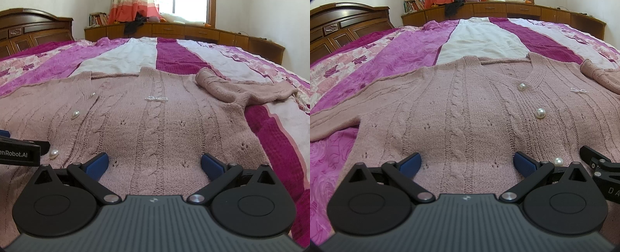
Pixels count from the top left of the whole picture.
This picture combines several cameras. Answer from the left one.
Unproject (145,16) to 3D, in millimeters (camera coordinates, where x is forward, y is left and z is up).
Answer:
(2077, 166, 1846)

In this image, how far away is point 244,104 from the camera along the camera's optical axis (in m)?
0.177

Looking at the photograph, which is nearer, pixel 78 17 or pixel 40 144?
pixel 40 144

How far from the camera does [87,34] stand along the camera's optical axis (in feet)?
6.671

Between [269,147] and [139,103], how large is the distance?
0.616 feet

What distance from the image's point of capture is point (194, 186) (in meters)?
0.110

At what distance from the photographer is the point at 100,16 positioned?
2028 mm

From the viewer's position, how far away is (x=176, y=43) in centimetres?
106.9

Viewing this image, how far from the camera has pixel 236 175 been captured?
6.9cm

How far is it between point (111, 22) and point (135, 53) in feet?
7.025

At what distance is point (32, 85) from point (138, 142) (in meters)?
0.406

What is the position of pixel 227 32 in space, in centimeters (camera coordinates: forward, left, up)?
(191.4, -125.8, 151.5)

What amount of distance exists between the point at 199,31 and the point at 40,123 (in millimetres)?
2553

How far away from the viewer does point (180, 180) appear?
11.6 cm

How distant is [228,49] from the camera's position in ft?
3.206

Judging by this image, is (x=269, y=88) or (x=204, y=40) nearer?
(x=269, y=88)

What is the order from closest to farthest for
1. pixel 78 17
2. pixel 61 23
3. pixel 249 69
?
1. pixel 249 69
2. pixel 61 23
3. pixel 78 17
